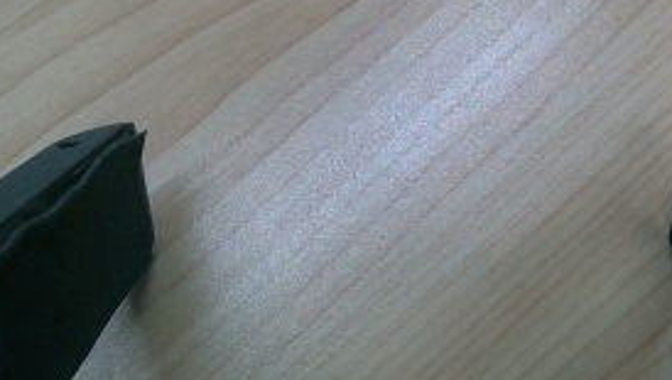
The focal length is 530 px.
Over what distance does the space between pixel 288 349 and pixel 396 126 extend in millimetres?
46

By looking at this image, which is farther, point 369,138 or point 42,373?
point 369,138

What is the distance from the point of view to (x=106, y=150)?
0.076 meters

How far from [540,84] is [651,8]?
3.3 cm

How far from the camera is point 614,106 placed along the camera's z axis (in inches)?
4.04

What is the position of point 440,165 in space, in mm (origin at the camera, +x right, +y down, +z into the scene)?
(20, -5, 101)

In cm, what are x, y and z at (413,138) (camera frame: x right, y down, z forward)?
(1.5, -1.0, 10.4)

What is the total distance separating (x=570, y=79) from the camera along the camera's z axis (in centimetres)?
10.5

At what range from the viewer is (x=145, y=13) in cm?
11.7

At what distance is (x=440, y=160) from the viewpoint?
4.00 inches

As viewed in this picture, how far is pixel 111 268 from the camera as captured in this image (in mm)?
78

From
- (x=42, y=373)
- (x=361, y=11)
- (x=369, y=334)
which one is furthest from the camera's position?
(x=361, y=11)

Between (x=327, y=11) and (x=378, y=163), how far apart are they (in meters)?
0.037

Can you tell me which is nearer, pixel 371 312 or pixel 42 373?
pixel 42 373

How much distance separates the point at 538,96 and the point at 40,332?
9.2 centimetres

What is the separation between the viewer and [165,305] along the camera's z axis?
0.318 ft

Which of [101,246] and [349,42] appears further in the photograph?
[349,42]

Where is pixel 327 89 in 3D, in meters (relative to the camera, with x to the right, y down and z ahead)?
(-0.002, -0.021, 0.108)

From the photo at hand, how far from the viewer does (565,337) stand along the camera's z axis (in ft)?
0.296

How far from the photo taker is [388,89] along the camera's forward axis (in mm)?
107

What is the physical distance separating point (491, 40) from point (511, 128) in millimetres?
21

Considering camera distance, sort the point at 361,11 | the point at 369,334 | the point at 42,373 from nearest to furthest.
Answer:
the point at 42,373, the point at 369,334, the point at 361,11

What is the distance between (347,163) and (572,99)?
48 mm
